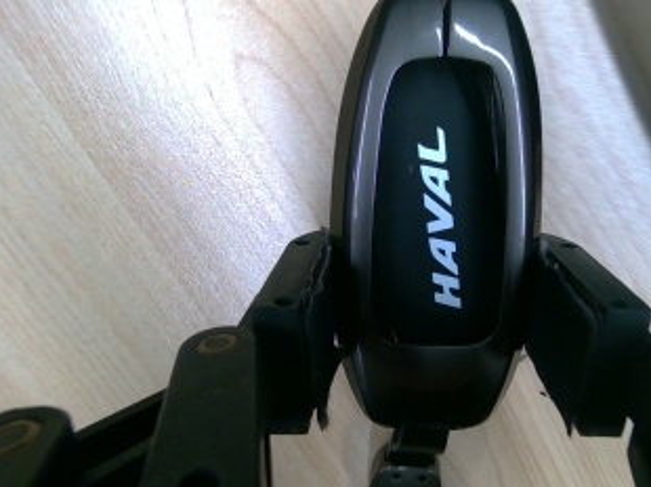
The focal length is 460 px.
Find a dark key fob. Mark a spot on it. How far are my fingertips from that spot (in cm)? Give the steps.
Where the fingertips would meet: at (427, 286), depth ≈ 11.2 cm
Dark key fob: at (437, 158), depth ≈ 7.7 cm
Ahead = object depth − fingertip depth = 7.7 − 11.2 = -3.5 cm
Right of the fingertips ≈ -0.1 cm
Down from the fingertips ≈ -2.4 cm
Straight-line distance = √(ahead² + right² + down²) = √((-3.5)² + (-0.1)² + (-2.4)²) = 4.2 cm
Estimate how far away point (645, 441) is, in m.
0.065
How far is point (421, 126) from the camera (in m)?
0.076
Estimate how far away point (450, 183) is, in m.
0.078
